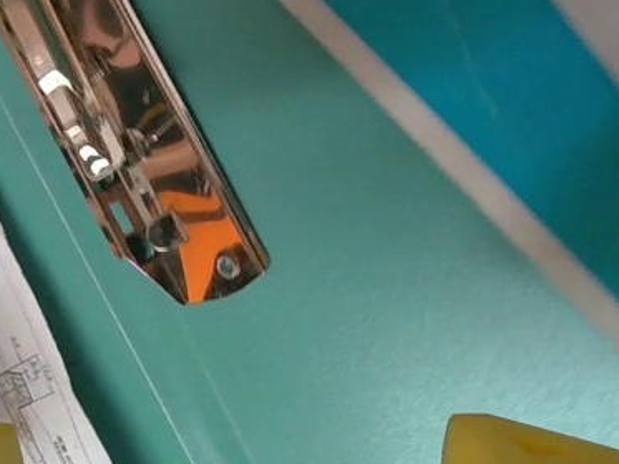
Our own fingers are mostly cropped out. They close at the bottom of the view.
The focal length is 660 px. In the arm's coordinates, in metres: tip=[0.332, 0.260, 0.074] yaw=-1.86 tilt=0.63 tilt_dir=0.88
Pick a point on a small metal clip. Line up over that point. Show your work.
Small metal clip: at (166, 206)
Going straight down, the gripper lands at: (376, 320)
Gap right in the picture ≈ -0.051 m
Gap up in the picture ≈ 0.020 m
Picture right, in the arm's axes = (cos(yaw), sin(yaw)) = (cos(-1.86), sin(-1.86)) = (-0.285, -0.958)
Picture up, in the arm's axes = (-sin(yaw), cos(yaw)) = (0.958, -0.285)
Move = gap right * picture right + gap up * picture up = -0.051 * (-0.285, -0.958) + 0.020 * (0.958, -0.285) = (0.034, 0.043) m
Goal = tip + move = (0.332, 0.260) + (0.034, 0.043) = (0.366, 0.303) m
Distance to move = sqrt(0.034^2 + 0.043^2) = 0.055 m
Lined up to begin with (within 0.02 m)? 0.055 >= 0.02, so no
